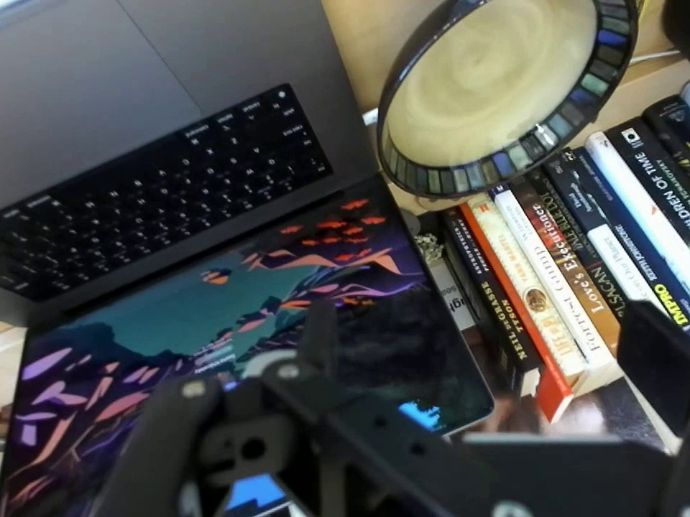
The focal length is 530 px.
straight-line distance point (198, 242) to the bowl seen at (489, 80) (inches) = 11.1
point (254, 119) distance from viewpoint (inches) = 14.7
range to point (670, 413) (inches) = 5.0
nearer to lens (the bowl seen at (489, 80) / point (663, 121)) = bowl seen at (489, 80)
